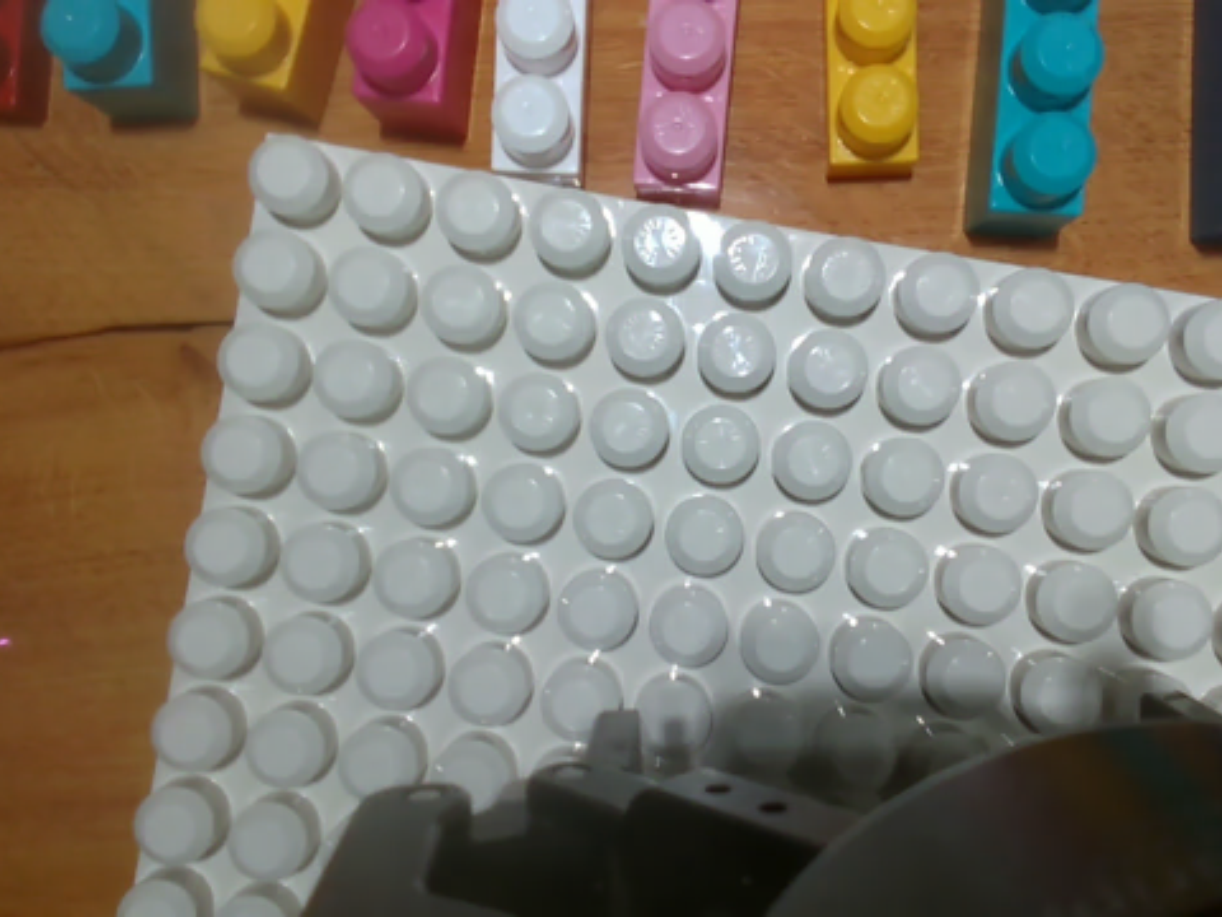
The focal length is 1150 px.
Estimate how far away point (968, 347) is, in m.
0.400
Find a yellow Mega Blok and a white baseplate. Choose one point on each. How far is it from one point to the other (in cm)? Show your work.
Yellow Mega Blok: at (271, 39), depth ≈ 37.8 cm
White baseplate: at (808, 686), depth ≈ 39.9 cm
Offset in the image plane ≈ 28.0 cm
Depth offset = 39.9 − 37.8 = 2.1 cm
Straight-line distance = √(offset in the image plane² + depth offset²) = √(28.0² + 2.1²) = 28.1 cm
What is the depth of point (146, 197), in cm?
42.7
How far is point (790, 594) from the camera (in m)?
0.401
